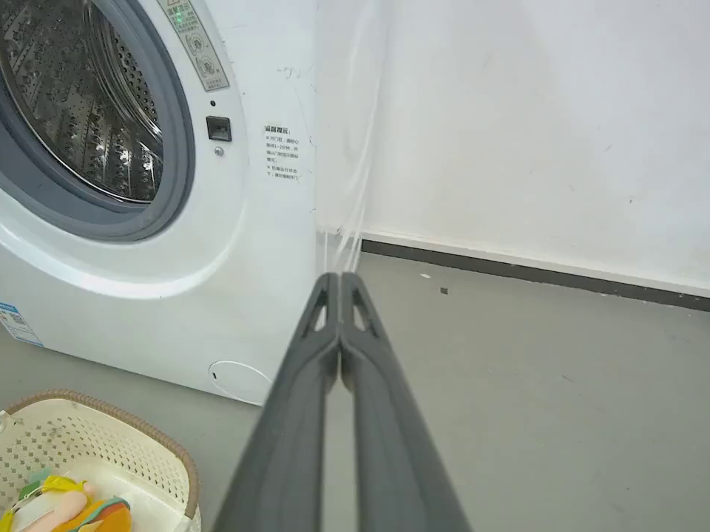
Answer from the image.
**Question:** Range to the spot at 77,68? I need it in centimetres. No need to be exact. Format: JSON
**Answer:** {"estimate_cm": 55}

**Question:** Which one is deeper in the image, the spot at 612,303 or the spot at 80,396? Format: JSON
**Answer:** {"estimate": "spot at 612,303"}

**Question:** Need depth of the spot at 645,419 from the camera. I need it in centimetres. No need to be exact. Format: JSON
**Answer:** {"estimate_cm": 68}

**Question:** So how far away from us is the spot at 116,134 in this picture? I need it in centimetres. No need to be exact. Format: JSON
**Answer:** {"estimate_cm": 61}

**Question:** Give me the depth of the spot at 460,265. I need it in centimetres. No need to be exact. Format: JSON
**Answer:** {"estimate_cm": 96}

**Question:** Say the depth of the spot at 222,290. I need it in centimetres. No need to be exact. Format: JSON
**Answer:** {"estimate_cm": 44}

**Question:** What is the distance between the spot at 612,303 and the spot at 77,68, measured point to point? I need it in centimetres. No need to be exact. Format: JSON
**Answer:** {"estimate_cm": 122}

